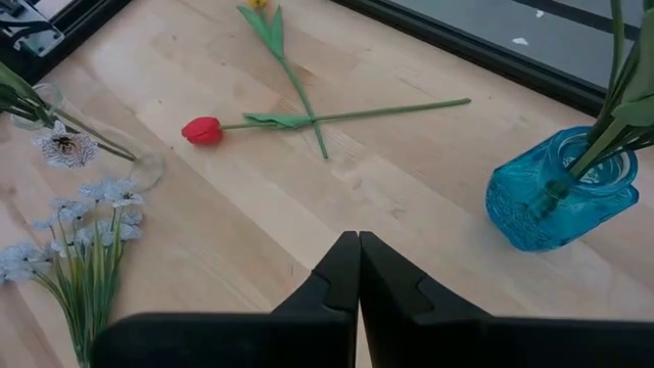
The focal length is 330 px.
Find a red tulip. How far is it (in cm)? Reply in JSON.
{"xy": [202, 132], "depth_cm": 39.5}
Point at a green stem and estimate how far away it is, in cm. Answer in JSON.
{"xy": [282, 60], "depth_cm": 44.0}
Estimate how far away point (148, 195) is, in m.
0.398
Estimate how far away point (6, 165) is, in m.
0.463
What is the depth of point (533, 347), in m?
0.036
